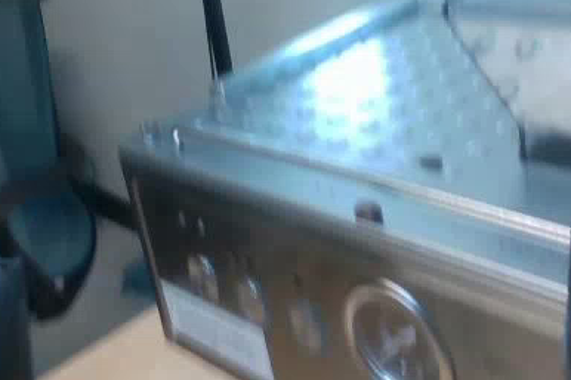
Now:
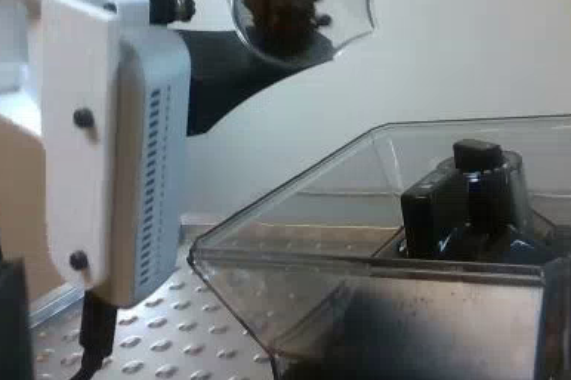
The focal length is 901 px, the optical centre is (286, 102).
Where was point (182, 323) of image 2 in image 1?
[418, 92]
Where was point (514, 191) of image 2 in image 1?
out of view
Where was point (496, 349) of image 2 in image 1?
out of view
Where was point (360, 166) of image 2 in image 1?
out of view
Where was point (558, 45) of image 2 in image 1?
out of view
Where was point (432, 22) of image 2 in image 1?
out of view
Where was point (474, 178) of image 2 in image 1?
out of view
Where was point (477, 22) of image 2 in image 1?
out of view
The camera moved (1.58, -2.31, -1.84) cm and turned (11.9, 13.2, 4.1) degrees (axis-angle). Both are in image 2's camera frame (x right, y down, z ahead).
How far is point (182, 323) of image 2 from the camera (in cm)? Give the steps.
In image 1: (418, 92)
Lens distortion: small
Without the rotation = (418, 92) rotated by (-11.9, -13.2, -4.1) degrees = (215, 279)
Disparity in y = 279 - 323 = -44 px
Pixels from centre = 279 - 102 = 177 px
Depth = (focal length * move down - pixels from centre * move ahead) / disparity = (901 * (-2.31) - 177 * (-1.84)) / (-44) = (-2081.31 - (-325.68)) / (-44) = -1755.63 / (-44) = 39.9 cm
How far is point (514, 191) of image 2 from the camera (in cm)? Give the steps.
In image 1: out of view, so can't triangulate
Depth ≈ 34.4 cm
